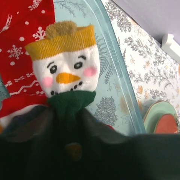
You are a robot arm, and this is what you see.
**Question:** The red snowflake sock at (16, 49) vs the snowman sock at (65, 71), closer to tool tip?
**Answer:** That's the snowman sock.

